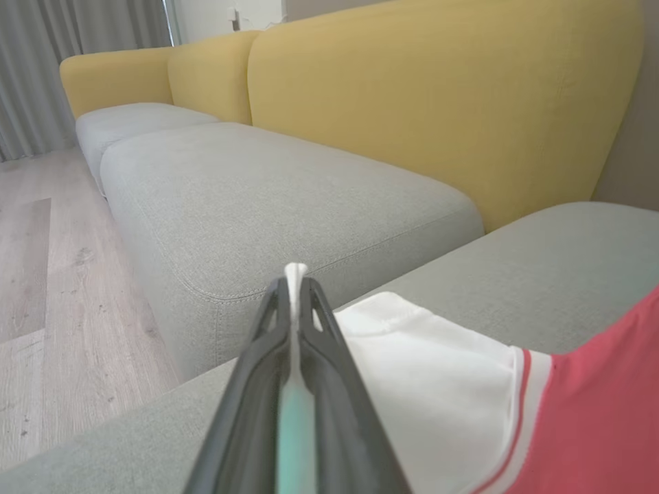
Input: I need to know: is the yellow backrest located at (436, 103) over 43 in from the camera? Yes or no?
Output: no
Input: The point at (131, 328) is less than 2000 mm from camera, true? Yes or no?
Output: yes
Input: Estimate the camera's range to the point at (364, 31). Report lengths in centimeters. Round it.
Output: 82 cm
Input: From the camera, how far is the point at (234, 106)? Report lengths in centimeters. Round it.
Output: 143 cm
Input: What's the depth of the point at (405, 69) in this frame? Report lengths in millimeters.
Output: 740 mm
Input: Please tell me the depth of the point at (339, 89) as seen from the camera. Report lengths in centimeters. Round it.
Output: 91 cm
